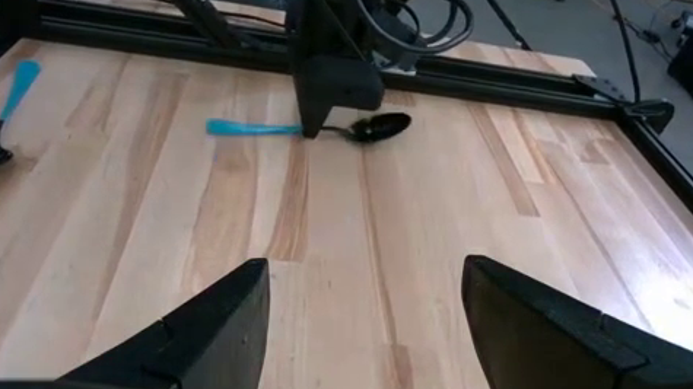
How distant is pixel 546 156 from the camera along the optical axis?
21.04 inches

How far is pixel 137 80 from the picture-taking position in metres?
0.490

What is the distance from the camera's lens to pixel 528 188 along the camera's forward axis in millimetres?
481

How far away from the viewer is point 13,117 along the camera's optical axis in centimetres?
40.8

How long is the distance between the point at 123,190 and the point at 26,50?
0.250 meters

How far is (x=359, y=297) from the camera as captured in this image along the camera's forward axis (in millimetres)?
339

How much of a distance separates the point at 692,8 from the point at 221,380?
5.726 m

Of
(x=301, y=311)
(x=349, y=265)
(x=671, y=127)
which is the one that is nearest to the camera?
(x=301, y=311)

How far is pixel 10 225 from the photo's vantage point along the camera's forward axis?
12.74 inches

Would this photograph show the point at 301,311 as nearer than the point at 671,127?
Yes

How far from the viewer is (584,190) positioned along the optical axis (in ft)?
1.634

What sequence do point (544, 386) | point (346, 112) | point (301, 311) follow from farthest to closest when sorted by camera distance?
point (346, 112) > point (301, 311) > point (544, 386)

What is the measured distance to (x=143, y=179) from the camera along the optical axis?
38.3cm

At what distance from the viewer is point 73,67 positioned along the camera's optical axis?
484 millimetres

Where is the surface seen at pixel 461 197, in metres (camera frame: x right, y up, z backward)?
(0.108, -0.003, -0.449)

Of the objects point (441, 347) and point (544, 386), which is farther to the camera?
point (441, 347)

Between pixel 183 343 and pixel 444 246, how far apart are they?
13.56 inches

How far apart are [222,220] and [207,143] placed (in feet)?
0.325

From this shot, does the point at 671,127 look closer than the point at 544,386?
No

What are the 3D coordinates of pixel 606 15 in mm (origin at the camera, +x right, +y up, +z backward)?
(2271, 1568, -4224)

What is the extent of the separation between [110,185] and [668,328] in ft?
1.489

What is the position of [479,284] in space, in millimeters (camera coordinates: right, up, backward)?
(30, -21, -109)

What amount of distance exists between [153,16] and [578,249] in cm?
52.3
